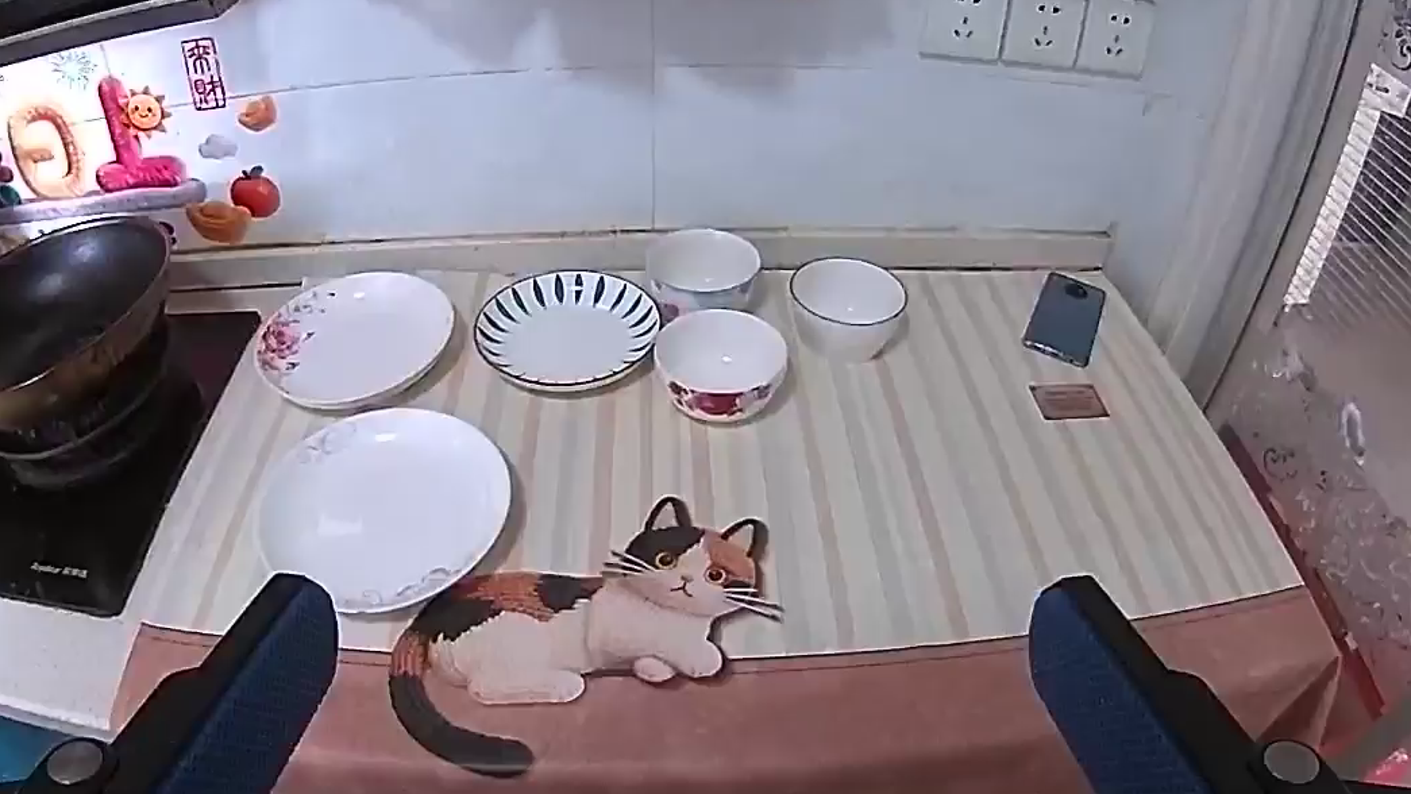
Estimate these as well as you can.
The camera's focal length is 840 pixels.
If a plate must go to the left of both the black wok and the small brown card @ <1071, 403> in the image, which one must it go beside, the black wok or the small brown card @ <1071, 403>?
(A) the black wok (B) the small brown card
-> (A)
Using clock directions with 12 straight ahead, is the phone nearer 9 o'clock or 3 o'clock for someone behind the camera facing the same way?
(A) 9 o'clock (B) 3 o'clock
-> (B)
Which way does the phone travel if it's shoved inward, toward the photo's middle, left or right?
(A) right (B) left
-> (B)
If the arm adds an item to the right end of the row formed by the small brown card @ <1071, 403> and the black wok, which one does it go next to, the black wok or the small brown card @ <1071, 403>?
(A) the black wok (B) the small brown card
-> (B)
